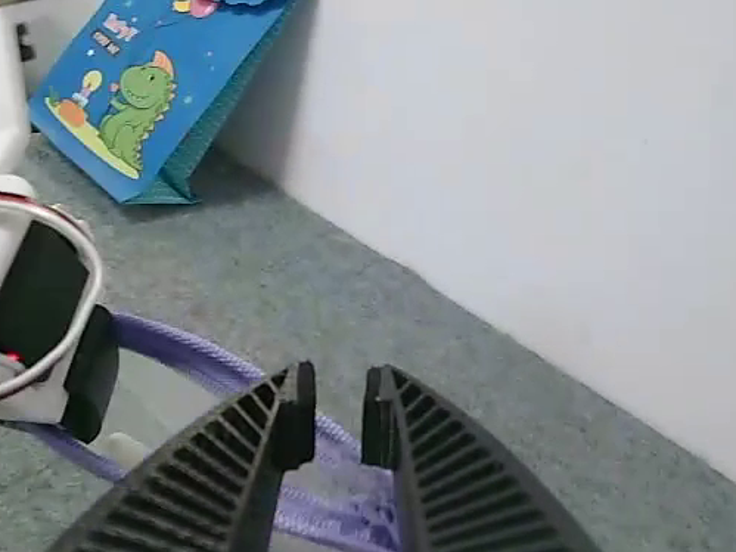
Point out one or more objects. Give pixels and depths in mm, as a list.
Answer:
- blue gift bag [157, 61]: 610 mm
- white wall [547, 118]: 489 mm

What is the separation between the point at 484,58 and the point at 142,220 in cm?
30.1

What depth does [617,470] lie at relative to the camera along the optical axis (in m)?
0.45

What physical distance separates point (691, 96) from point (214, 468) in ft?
1.41

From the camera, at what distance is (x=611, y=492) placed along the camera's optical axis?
0.43 metres

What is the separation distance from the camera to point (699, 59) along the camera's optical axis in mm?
417

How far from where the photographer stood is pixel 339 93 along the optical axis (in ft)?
1.97

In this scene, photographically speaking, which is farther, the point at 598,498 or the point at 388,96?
the point at 388,96

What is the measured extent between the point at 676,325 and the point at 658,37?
19.8 centimetres

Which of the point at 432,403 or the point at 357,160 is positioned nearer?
the point at 432,403

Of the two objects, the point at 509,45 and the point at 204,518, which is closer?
the point at 204,518

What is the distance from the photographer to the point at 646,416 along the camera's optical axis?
50.5 centimetres

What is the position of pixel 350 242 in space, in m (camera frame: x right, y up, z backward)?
(-0.016, 0.029, -0.583)

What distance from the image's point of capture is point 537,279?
1.751 ft

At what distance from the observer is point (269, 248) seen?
1.800 ft

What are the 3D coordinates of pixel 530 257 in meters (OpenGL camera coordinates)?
(0.130, 0.015, -0.532)

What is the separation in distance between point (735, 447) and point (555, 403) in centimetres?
12.8

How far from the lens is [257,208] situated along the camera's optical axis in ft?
1.95
